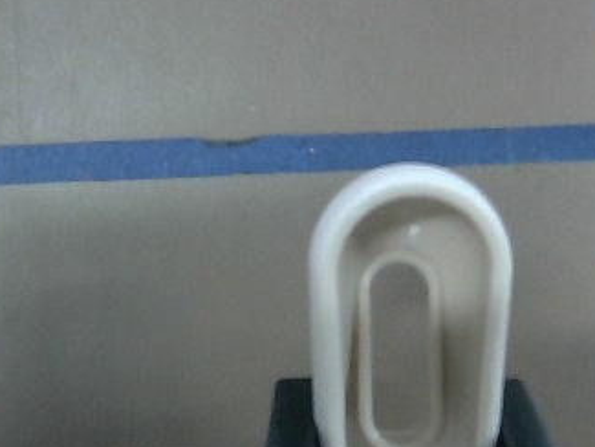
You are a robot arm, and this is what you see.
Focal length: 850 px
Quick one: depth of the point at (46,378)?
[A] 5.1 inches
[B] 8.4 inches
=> B
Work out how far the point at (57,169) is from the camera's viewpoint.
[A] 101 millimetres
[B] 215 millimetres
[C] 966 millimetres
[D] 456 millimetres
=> B
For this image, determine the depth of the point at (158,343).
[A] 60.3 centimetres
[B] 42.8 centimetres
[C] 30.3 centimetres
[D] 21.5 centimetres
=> D
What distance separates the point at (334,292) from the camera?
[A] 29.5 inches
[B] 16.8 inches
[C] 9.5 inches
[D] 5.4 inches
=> D
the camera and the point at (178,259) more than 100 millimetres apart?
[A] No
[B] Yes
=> B
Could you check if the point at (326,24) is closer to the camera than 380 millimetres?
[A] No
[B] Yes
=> B
